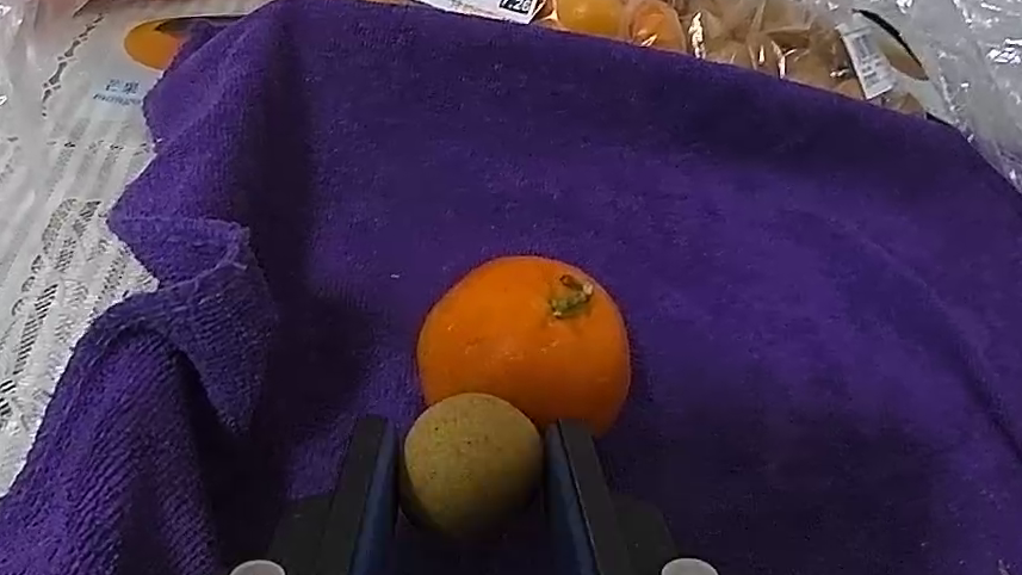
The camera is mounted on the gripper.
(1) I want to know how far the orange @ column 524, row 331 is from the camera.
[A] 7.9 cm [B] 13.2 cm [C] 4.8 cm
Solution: [B] 13.2 cm
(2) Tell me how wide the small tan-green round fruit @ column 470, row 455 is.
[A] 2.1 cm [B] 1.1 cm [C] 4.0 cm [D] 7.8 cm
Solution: [A] 2.1 cm
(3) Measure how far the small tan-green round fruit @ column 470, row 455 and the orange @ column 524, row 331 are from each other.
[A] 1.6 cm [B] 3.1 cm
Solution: [B] 3.1 cm
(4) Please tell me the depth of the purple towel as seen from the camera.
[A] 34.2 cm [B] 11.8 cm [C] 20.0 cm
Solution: [C] 20.0 cm
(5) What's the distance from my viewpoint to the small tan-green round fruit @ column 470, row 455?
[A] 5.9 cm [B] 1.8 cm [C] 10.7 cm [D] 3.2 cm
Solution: [C] 10.7 cm
